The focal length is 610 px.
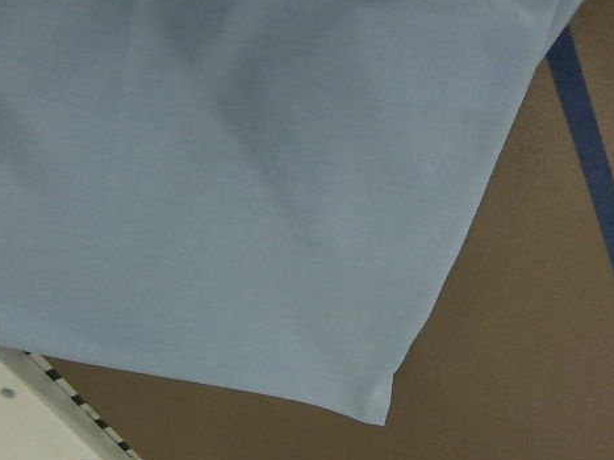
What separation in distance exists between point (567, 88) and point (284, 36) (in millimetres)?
107

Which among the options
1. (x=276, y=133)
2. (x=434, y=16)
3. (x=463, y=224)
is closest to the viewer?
(x=434, y=16)

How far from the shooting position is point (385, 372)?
297 millimetres

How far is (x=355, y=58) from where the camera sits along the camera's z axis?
0.714ft

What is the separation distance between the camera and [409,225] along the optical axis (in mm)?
254

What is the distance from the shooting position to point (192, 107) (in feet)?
0.740

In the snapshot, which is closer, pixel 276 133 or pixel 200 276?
pixel 276 133

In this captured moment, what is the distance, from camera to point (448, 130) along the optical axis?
234 millimetres

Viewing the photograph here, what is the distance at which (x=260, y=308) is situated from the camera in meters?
0.275

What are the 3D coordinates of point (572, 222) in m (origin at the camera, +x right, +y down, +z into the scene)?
(0.111, -0.003, 0.260)

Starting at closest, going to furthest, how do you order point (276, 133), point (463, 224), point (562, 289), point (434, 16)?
point (434, 16)
point (276, 133)
point (463, 224)
point (562, 289)

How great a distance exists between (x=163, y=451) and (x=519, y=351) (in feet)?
0.623

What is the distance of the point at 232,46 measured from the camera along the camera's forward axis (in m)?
0.214

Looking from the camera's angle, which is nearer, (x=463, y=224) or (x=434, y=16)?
(x=434, y=16)

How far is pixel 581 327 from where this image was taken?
0.951 ft

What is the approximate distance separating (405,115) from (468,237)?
64 millimetres

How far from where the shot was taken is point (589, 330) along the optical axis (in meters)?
0.291

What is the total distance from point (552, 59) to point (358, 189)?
8.6 centimetres

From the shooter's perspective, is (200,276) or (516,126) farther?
(200,276)

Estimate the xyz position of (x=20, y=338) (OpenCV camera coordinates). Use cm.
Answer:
(-13.2, 5.0, 27.8)

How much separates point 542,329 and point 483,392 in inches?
1.80

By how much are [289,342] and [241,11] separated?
0.151 meters

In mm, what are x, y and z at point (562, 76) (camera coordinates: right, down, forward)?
(94, -56, 225)
